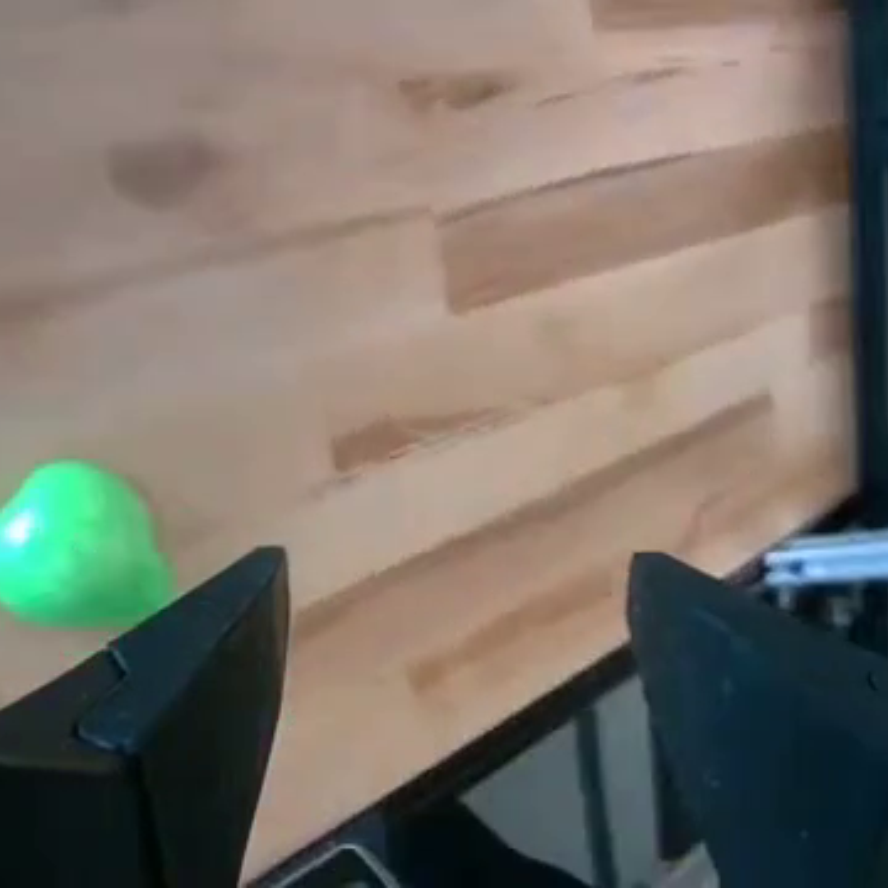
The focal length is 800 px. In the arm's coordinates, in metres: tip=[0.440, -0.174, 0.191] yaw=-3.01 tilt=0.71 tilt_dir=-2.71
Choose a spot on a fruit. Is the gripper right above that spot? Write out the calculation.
Fruit: at (67, 543)
Going straight down, the gripper lands at: (62, 449)
Offset right in the picture ≈ -0.006 m
Offset up in the picture ≈ -0.023 m
Picture right, in the arm's axes = (cos(yaw), sin(yaw)) = (cos(-3.01), sin(-3.01)) = (-0.991, -0.131)
Picture up, in the arm's axes = (-sin(yaw), cos(yaw)) = (0.131, -0.991)
Move = offset right * picture right + offset up * picture up = -0.006 * (-0.991, -0.131) + (-0.023) * (0.131, -0.991) = (0.003, 0.024) m
Target = tip + move = (0.440, -0.174) + (0.003, 0.024) = (0.443, -0.150) m
Length of the move = sqrt(0.003^2 + 0.024^2) = 0.024 m
Lined up (within 0.02 m)? 0.024 >= 0.02, so no
